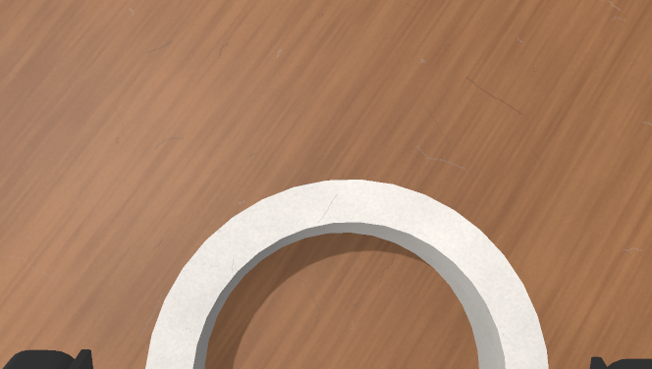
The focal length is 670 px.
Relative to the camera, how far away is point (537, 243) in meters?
0.19

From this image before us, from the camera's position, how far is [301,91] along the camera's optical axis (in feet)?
0.65

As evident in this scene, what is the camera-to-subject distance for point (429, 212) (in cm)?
16.9

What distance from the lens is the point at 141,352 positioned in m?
0.18

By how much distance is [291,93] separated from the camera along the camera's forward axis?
0.648 ft

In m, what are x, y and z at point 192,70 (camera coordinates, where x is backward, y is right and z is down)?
(-0.197, -0.039, -0.034)

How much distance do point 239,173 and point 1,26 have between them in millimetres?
81

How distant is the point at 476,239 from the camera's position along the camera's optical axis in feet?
0.55

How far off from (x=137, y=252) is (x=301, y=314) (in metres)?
0.05

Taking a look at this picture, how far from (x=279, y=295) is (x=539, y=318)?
75mm

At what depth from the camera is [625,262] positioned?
7.63 inches

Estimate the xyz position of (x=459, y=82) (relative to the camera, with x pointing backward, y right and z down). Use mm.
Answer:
(-201, 41, -31)

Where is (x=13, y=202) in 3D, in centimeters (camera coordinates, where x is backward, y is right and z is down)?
(-18.7, -8.6, 0.5)

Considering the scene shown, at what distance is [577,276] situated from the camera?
19.2cm

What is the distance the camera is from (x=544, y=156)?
7.81 inches

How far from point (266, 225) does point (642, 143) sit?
0.392 feet
